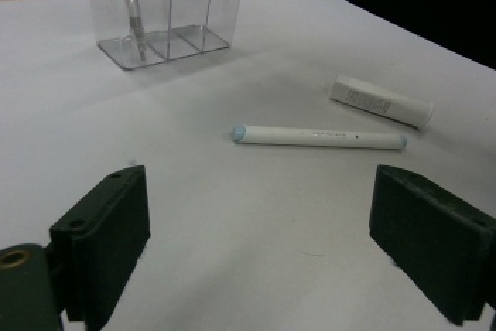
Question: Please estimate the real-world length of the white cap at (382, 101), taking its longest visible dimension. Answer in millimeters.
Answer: approximately 89mm

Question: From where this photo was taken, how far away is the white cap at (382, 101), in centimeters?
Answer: approximately 27.9cm

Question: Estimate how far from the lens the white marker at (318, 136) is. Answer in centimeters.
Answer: approximately 23.5cm

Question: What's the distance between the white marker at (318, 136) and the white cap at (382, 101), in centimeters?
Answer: approximately 9.0cm

